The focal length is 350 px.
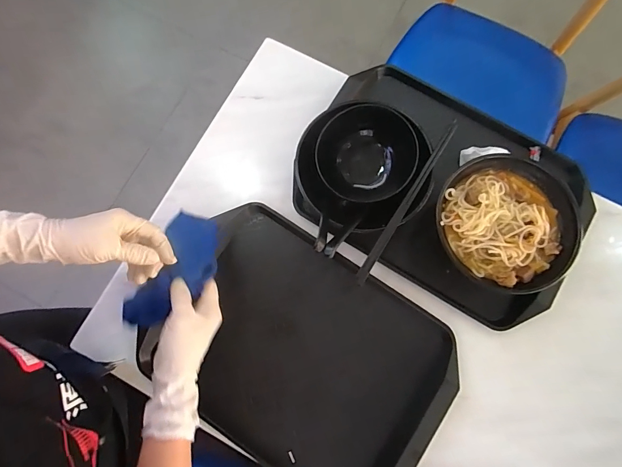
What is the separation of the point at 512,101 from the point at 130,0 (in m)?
1.63

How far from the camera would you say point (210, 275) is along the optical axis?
438mm

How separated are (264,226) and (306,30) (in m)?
1.20

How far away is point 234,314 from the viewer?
0.53m

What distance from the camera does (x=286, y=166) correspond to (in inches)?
22.13

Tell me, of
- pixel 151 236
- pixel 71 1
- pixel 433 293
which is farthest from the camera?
pixel 71 1

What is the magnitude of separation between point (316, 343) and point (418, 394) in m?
0.16

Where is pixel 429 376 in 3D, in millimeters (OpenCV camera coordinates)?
(165, 199, 489)

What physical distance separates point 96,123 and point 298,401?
1.41m

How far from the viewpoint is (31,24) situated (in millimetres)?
1523

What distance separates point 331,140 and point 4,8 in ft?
6.29

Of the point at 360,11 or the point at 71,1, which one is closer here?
the point at 360,11

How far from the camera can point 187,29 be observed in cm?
150.5

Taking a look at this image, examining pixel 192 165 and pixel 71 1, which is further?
pixel 71 1

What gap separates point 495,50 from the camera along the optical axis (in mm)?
921

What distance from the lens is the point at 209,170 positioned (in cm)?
56.3

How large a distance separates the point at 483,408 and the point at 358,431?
18.3cm

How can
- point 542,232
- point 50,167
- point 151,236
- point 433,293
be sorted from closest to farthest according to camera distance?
point 151,236 < point 542,232 < point 433,293 < point 50,167

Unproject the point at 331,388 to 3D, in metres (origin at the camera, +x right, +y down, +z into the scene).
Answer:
(0.030, 0.225, 0.509)

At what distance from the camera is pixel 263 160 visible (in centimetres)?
56.6

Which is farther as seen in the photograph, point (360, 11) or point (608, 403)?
point (360, 11)

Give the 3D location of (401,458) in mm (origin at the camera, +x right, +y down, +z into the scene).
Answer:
(122, 303, 470)

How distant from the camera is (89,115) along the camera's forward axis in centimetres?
141.3
